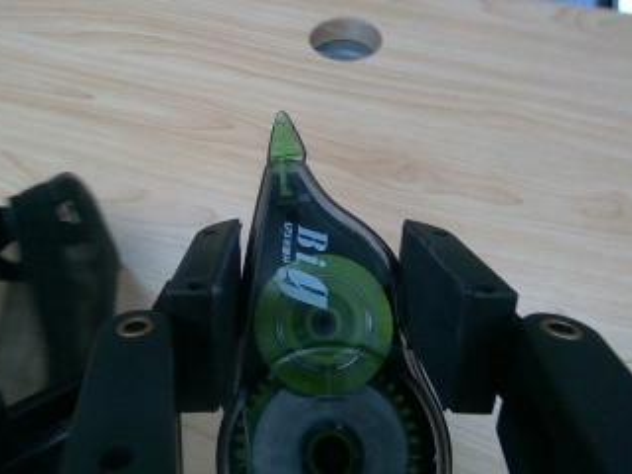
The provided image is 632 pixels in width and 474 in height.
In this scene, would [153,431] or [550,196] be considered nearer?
[153,431]

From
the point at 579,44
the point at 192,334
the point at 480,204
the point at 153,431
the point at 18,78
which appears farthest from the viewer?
the point at 579,44

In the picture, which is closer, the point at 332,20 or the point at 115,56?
the point at 115,56

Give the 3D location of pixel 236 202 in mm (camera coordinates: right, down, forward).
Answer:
(-42, -18, 224)

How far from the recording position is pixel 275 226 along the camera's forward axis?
8.5cm

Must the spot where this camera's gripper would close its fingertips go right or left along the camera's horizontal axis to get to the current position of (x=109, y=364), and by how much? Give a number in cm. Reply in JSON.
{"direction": "left", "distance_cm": 2.7}

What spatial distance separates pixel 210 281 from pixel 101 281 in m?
0.084

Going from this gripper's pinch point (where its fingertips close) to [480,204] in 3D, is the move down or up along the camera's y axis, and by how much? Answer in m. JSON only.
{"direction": "up", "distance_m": 0.023}

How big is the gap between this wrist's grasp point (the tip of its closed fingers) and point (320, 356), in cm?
3.9

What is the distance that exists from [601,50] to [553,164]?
114mm

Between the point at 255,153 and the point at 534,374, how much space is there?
202 millimetres

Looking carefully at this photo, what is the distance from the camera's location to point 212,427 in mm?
166

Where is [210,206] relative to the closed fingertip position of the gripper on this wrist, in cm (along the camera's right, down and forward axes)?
(-5.4, -2.3, 10.9)

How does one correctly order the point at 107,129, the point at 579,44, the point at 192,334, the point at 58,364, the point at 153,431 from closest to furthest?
the point at 153,431, the point at 192,334, the point at 58,364, the point at 107,129, the point at 579,44

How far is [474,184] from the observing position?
23.5 centimetres

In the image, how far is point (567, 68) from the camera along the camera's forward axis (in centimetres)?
28.7

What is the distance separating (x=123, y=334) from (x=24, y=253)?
9.1 centimetres

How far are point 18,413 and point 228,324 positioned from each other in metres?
0.035

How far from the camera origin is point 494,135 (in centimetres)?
25.4

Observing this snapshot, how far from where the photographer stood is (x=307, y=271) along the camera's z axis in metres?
0.081

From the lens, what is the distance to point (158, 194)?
0.225 meters

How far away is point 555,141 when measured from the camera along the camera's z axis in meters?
0.252

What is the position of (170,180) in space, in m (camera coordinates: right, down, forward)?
(-0.080, -0.031, 0.230)

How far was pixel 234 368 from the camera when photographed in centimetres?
8.1

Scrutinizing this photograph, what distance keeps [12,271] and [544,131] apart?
0.289 meters

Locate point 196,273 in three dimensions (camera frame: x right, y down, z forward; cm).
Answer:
(-2.1, 0.7, 7.5)

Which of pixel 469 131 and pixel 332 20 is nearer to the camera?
pixel 469 131
